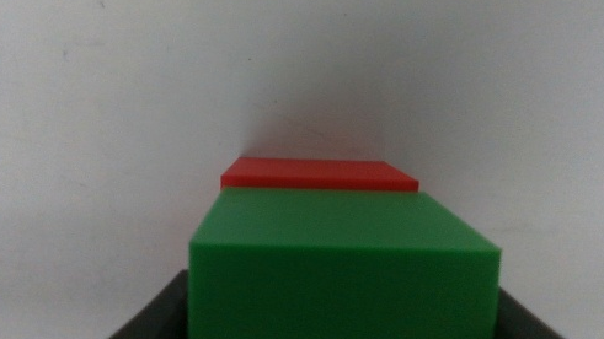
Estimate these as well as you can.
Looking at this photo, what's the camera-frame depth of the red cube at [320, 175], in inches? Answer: 6.7in
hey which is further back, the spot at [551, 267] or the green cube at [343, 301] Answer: the spot at [551, 267]
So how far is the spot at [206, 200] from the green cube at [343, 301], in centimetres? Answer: 9.0cm
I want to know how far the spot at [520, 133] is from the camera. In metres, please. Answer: 0.190m
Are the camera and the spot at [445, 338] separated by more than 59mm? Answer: yes
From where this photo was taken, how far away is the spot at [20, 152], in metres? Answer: 0.183m
